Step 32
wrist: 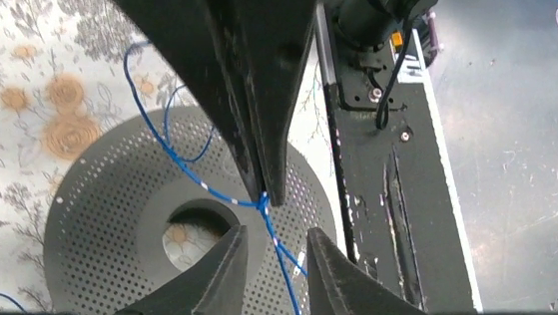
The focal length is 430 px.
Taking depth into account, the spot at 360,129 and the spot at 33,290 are 323 mm apart.
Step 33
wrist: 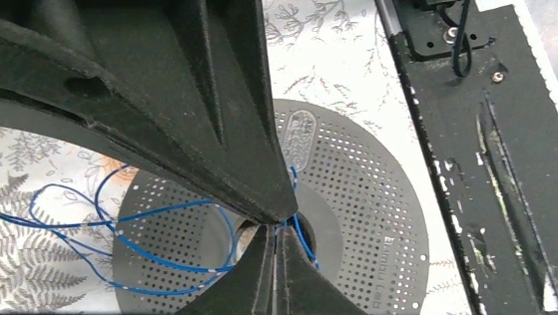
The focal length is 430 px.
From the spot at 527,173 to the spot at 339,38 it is 196 mm.
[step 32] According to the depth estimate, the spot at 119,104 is 381 mm from the camera.
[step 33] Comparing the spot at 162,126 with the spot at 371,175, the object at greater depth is the spot at 371,175.
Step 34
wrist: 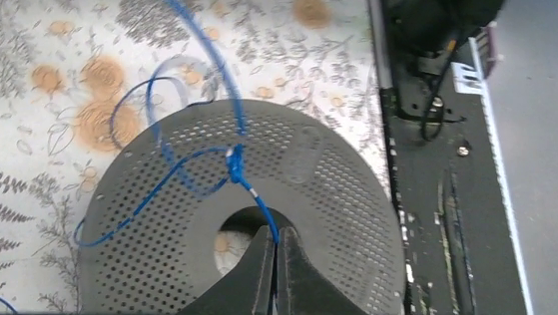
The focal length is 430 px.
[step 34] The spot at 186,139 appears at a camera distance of 264 mm.
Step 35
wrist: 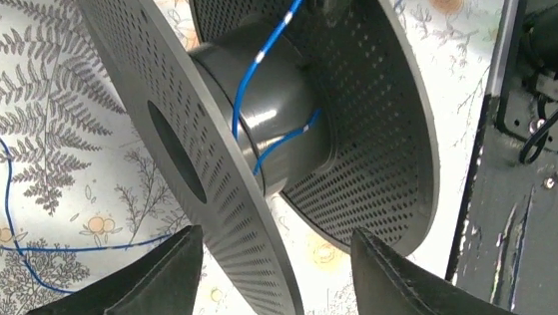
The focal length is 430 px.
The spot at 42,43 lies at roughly 291 mm from the camera.
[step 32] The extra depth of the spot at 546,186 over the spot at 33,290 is 181 mm.
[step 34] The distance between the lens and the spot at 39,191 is 289 mm.
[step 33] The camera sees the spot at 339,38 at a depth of 388 mm.
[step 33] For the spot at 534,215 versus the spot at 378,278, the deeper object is the spot at 534,215.
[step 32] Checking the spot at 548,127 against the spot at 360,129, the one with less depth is the spot at 360,129.
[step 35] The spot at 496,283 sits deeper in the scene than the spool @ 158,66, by 228 mm.
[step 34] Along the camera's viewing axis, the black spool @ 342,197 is 285 mm out.
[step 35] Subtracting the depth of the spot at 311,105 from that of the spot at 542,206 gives 203 mm.
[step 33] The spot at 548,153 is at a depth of 354 mm.
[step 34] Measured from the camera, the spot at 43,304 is 266 mm away.
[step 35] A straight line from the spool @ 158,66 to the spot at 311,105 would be 72 mm long.
